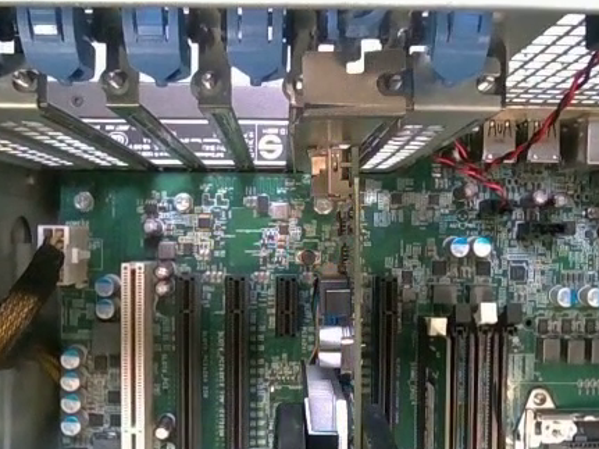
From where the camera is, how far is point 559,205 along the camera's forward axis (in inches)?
8.73

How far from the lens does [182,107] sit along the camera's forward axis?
0.439ft

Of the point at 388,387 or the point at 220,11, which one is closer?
the point at 220,11

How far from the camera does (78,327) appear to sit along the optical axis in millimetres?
225

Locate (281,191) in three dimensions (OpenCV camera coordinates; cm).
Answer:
(-0.8, -1.4, 23.1)

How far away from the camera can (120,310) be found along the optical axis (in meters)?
0.22

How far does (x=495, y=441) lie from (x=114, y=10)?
8.46 inches

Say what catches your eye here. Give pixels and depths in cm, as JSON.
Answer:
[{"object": "motherboard", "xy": [512, 274], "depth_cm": 23.2}, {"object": "gpu", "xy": [327, 446], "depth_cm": 12.0}]

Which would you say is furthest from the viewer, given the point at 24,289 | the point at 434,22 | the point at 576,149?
the point at 576,149

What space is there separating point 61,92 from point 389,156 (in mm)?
104

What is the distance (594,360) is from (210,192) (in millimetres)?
174

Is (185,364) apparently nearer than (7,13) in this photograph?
No

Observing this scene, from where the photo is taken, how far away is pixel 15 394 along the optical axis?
0.659 feet

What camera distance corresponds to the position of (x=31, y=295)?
0.539 ft

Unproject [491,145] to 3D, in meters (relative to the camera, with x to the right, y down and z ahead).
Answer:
(0.075, -0.031, 0.218)

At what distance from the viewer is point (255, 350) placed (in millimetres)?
228

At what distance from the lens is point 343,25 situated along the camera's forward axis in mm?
116

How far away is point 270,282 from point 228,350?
33 mm
